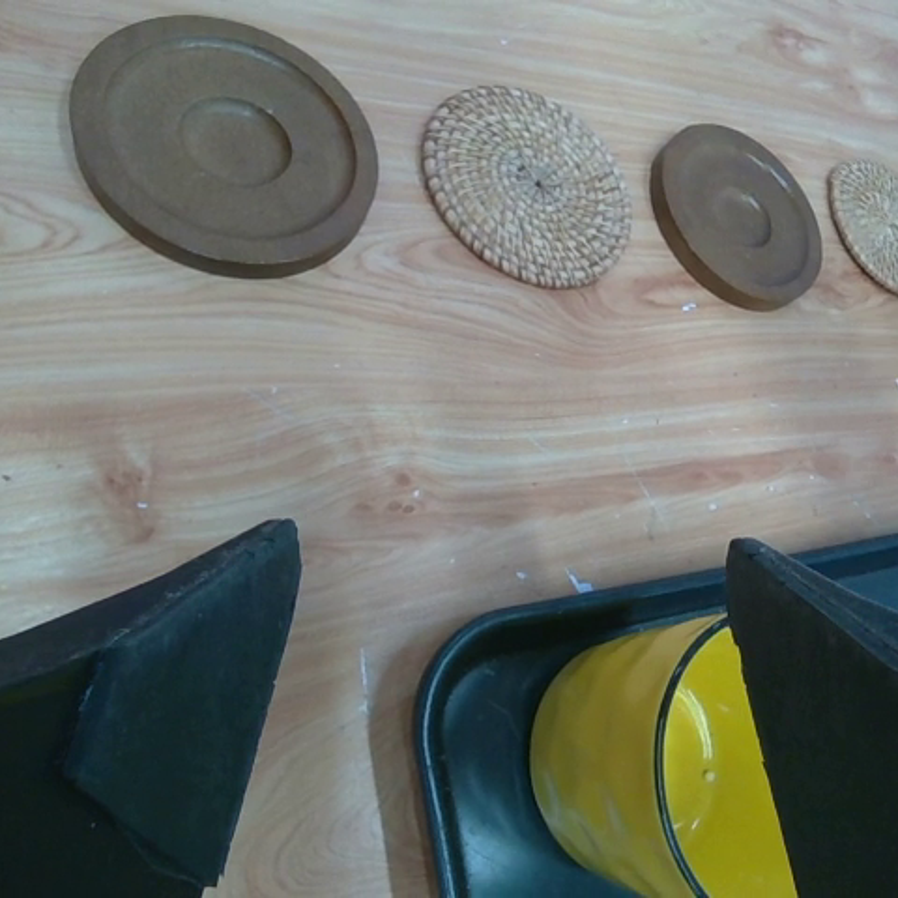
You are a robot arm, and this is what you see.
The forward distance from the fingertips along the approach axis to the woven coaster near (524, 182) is 23.1 cm.
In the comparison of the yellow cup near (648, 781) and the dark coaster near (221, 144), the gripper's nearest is the yellow cup.
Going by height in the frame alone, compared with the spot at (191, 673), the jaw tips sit higher.
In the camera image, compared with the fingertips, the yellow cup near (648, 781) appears lower.
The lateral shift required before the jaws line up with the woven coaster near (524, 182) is 0.1 cm right.
